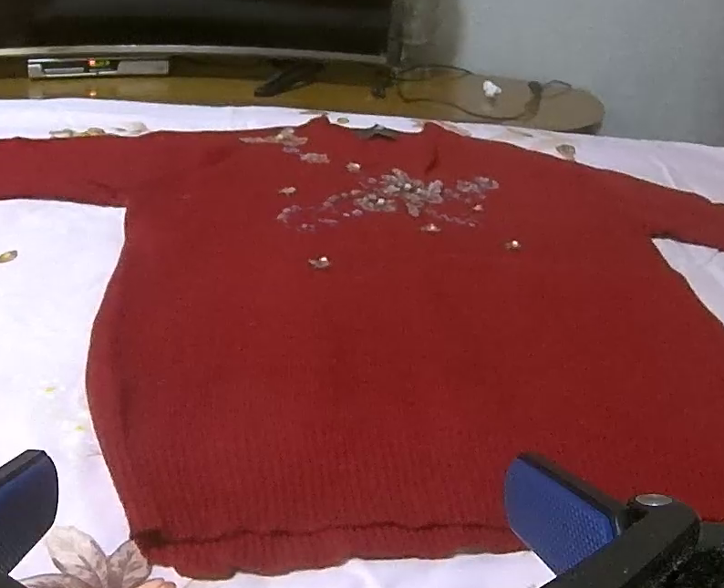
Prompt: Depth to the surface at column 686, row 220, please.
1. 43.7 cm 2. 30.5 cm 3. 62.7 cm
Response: 3

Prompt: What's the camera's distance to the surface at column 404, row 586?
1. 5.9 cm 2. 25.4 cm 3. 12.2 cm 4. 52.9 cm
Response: 2

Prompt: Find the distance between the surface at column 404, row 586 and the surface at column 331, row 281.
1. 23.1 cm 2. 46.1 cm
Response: 1

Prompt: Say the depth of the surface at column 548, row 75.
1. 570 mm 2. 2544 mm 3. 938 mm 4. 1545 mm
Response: 4

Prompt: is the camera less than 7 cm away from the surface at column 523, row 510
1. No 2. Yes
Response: 1

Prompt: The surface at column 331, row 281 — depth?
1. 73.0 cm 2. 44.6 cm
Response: 2

